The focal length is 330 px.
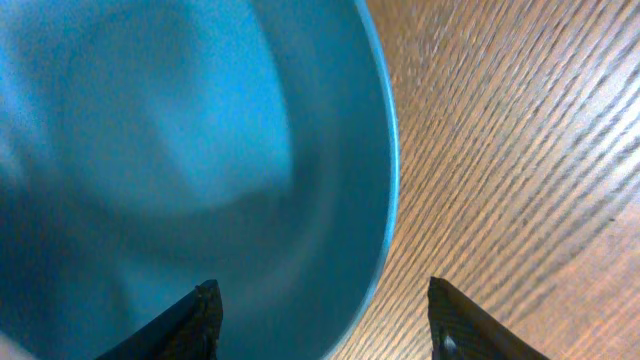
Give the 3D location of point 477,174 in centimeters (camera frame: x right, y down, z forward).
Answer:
(6.1, -0.2, 12.4)

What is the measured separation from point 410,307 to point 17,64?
0.208 metres

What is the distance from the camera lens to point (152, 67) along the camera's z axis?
0.139 m

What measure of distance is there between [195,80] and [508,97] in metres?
0.122

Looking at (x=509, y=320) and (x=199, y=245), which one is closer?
(x=509, y=320)

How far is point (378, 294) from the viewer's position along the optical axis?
0.485 ft

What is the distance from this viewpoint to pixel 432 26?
0.113 m

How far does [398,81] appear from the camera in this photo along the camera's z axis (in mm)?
120

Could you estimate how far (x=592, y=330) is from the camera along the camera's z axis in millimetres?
131

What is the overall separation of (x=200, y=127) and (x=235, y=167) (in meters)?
0.023

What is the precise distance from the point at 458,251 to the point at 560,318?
50mm

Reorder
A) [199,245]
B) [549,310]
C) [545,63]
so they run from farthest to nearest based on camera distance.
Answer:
[199,245], [549,310], [545,63]

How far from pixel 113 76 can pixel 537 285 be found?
0.202 meters

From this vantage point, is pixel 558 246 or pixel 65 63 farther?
pixel 65 63

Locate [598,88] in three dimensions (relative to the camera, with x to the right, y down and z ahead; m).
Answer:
(0.094, -0.030, 0.107)

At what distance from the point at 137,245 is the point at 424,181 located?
0.140 m

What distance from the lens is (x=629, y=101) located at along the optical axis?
0.348 feet

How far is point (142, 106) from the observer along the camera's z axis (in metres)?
0.146

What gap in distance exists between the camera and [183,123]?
144 mm

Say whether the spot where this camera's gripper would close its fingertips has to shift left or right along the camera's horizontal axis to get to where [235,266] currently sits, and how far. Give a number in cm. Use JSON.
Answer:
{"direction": "left", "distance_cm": 3.9}

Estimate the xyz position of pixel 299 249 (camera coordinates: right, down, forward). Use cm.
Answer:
(-0.8, 3.1, 14.2)

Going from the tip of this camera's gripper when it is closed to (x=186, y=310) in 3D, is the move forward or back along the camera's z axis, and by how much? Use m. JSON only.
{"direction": "back", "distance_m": 0.018}

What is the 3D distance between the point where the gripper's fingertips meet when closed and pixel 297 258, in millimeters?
47

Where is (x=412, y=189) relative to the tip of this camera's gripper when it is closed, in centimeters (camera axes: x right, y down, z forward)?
(3.9, -3.1, 3.6)

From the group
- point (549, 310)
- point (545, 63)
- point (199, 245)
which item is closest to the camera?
point (545, 63)

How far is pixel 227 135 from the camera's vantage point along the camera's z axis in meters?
0.141
